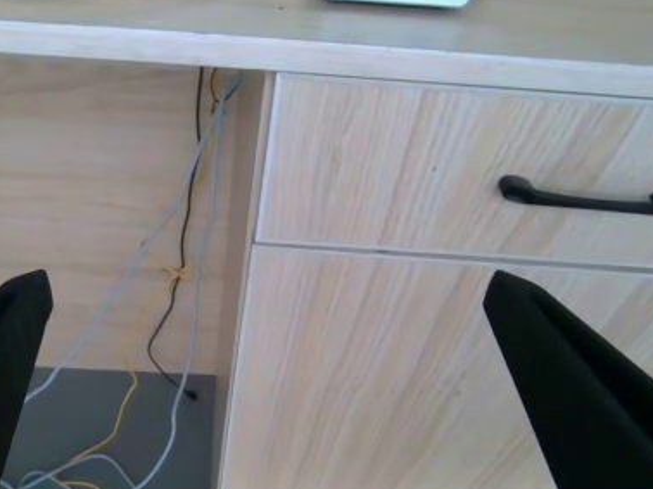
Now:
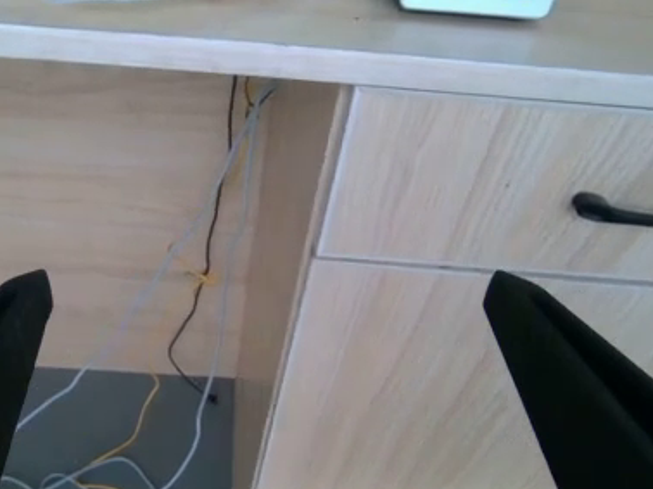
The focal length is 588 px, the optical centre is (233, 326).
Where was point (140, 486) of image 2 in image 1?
[119, 482]
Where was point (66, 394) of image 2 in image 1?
[41, 393]
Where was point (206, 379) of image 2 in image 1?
[181, 375]
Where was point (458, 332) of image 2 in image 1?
[402, 317]
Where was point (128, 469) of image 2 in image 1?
[107, 465]
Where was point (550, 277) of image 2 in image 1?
[486, 260]
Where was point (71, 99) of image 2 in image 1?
[41, 97]
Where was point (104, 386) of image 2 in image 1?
[85, 384]
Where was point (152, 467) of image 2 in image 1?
[131, 463]
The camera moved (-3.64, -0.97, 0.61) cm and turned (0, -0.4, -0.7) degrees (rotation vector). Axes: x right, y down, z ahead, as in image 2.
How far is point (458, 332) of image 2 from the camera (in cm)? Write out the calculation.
In image 1: (402, 317)
Lens distortion: small
Without the rotation = (402, 317) rotated by (0, 0.4, 0.7) degrees = (407, 319)
Shift in x = 407 - 458 = -51 px
Pixels from centre = 407 - 233 = 174 px
Depth = (focal length * move right - pixels from centre * move ahead) / shift = (588 * (-3.64) - 174 * 0.61) / (-51) = (-2140.32 - 106.14) / (-51) = -2246.46 / (-51) = 44.0 cm
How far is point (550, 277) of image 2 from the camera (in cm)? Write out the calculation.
In image 1: (486, 260)
Lens distortion: small
Without the rotation = (486, 260) rotated by (0, 0.4, 0.7) degrees = (492, 263)
Shift in x = 492 - 550 = -58 px
Pixels from centre = 492 - 233 = 259 px
Depth = (focal length * move right - pixels from centre * move ahead) / shift = (588 * (-3.64) - 259 * 0.61) / (-58) = (-2140.32 - 157.99) / (-58) = -2298.31 / (-58) = 39.6 cm
